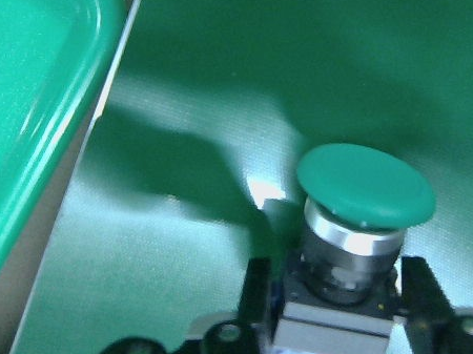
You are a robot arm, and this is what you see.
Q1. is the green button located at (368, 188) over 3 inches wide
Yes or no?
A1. no

